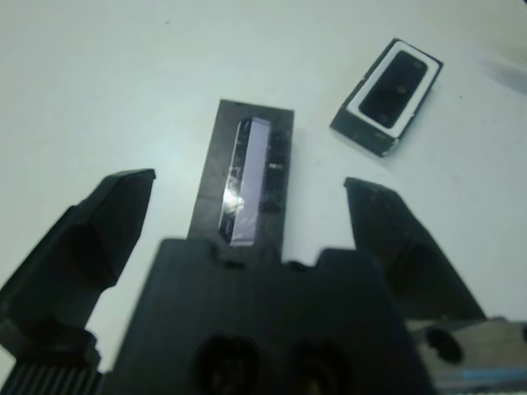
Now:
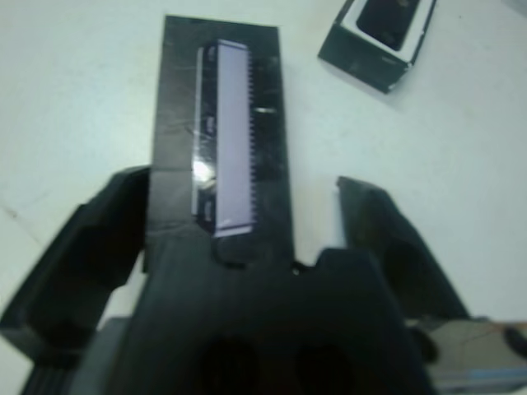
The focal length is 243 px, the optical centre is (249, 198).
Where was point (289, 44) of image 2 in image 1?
[309, 116]
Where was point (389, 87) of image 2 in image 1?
[383, 153]
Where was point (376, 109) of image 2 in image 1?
[372, 168]
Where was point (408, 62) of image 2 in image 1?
[396, 137]
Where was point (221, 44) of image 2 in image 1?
[253, 120]
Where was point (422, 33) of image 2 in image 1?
[413, 115]
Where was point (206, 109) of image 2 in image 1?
[237, 162]
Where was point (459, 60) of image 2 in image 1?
[453, 134]
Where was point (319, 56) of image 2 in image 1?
[331, 126]
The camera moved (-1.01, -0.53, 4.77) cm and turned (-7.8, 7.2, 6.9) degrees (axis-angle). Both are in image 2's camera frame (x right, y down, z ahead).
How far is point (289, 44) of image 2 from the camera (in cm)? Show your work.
Same point in image 1: (309, 116)
Lens distortion: small
Corrected for the turn = (309, 116) rotated by (7.8, -7.2, -6.9) degrees = (267, 74)
Shift in y = 74 - 44 = 30 px
Pixels from centre = 74 - 198 = -124 px
Depth = (focal length · move down - pixels from centre · move ahead) / shift = (243 · (-0.53) - (-124) · 4.77) / 30 = (-128.79 - (-591.48)) / 30 = 462.69 / 30 = 15.4 cm
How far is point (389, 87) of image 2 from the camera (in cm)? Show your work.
Same point in image 1: (383, 153)
Lens distortion: small
Corrected for the turn = (383, 153) rotated by (7.8, -7.2, -6.9) degrees = (342, 107)
Shift in x = 342 - 389 = -47 px
Pixels from centre = 342 - 249 = 93 px
Depth = (focal length · move right - pixels from centre · move ahead) / shift = (243 · (-1.01) - 93 · 4.77) / (-47) = (-245.43 - 443.61) / (-47) = -689.04 / (-47) = 14.7 cm
